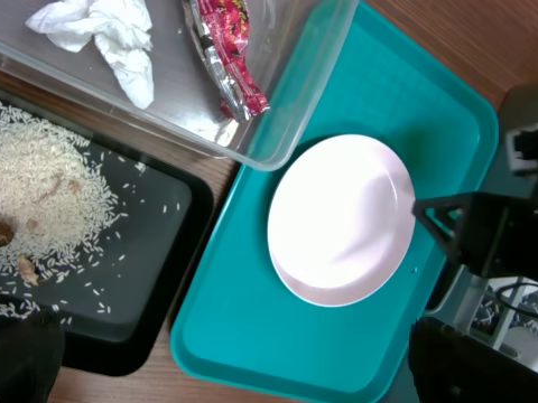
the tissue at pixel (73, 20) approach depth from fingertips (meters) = 0.212
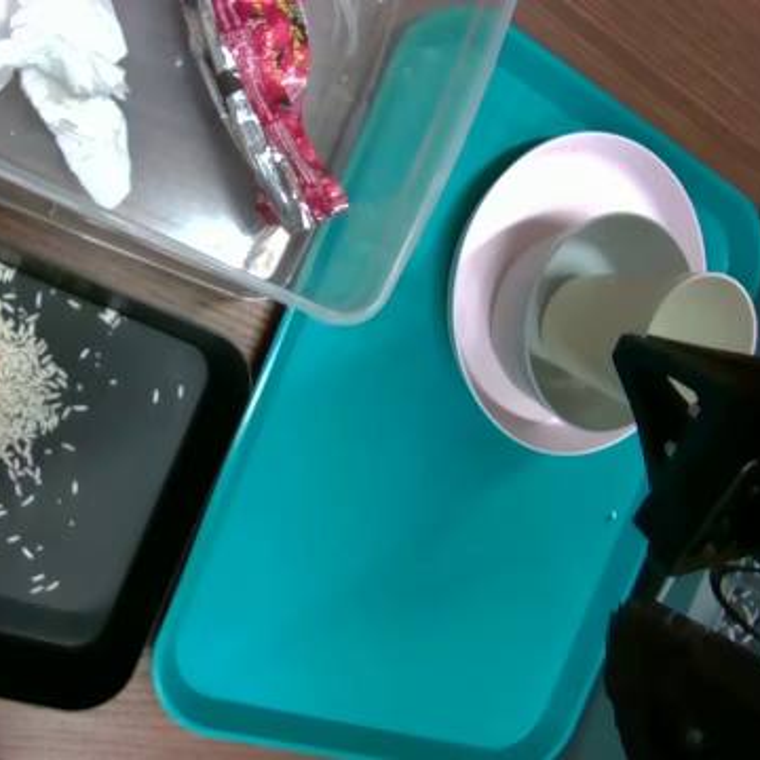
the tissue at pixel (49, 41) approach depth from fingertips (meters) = 0.217
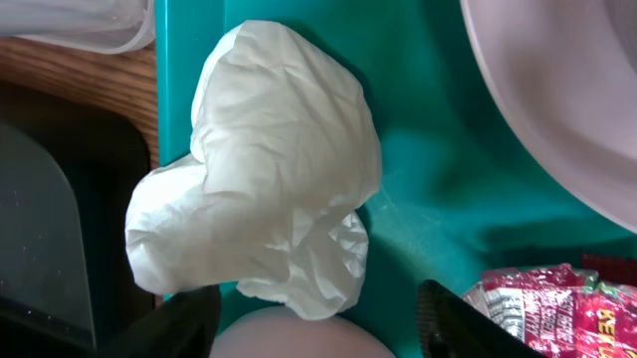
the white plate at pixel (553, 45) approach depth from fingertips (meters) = 0.018
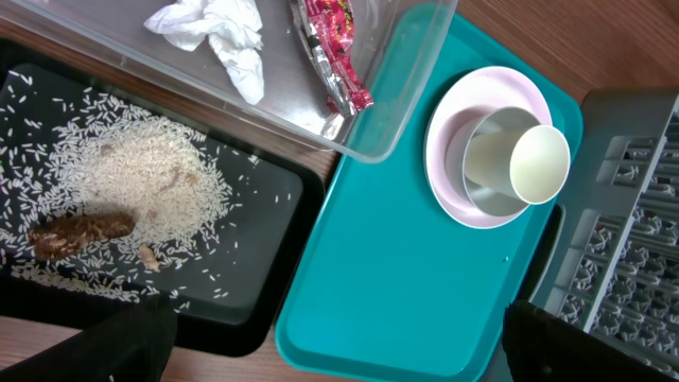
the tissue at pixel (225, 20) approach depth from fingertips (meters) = 0.204
